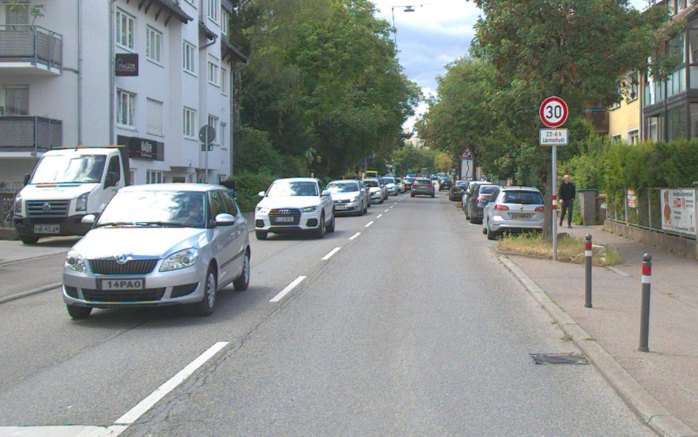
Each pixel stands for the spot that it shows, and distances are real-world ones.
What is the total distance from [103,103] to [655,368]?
86.1 feet

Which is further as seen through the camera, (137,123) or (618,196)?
(137,123)

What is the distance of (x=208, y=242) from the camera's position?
11.1m

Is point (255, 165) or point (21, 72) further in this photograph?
point (255, 165)

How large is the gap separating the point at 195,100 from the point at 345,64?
850 inches

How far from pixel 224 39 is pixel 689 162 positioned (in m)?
30.1

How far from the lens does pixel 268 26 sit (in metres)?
52.7

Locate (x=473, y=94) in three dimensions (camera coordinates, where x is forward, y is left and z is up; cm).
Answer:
(4957, -675, 639)

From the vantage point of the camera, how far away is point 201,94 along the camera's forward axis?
4229 cm

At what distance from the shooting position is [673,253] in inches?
758

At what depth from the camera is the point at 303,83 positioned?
178 feet

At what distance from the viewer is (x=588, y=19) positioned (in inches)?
718

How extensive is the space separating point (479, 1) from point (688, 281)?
9.11 metres

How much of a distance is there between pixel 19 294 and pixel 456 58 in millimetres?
40538

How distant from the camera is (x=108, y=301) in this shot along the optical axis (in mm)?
10521

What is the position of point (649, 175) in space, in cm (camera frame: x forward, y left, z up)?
(2124, -709, 94)

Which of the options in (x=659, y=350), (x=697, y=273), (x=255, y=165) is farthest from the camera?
(x=255, y=165)

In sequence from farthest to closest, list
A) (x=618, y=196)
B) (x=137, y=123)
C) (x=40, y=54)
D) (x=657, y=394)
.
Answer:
(x=137, y=123)
(x=40, y=54)
(x=618, y=196)
(x=657, y=394)

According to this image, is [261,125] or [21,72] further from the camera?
[261,125]

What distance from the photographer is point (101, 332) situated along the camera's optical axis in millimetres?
9960

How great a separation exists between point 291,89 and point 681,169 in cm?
3669

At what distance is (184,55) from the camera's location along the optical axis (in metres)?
38.5

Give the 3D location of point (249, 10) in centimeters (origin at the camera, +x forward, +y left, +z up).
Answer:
(5281, 562, 1129)
